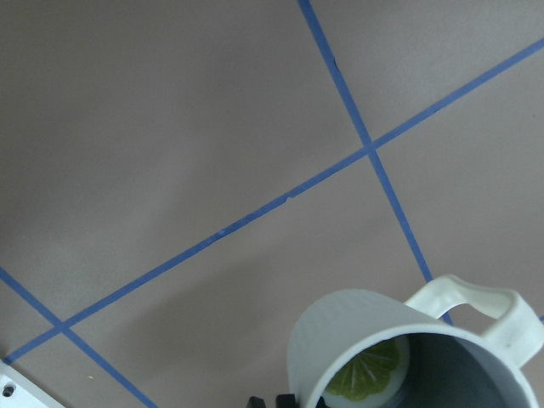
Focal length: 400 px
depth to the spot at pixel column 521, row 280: 55.3 cm
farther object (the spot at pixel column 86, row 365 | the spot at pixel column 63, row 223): the spot at pixel column 86, row 365
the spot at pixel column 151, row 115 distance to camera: 37.2 cm
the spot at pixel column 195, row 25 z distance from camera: 34.9 cm
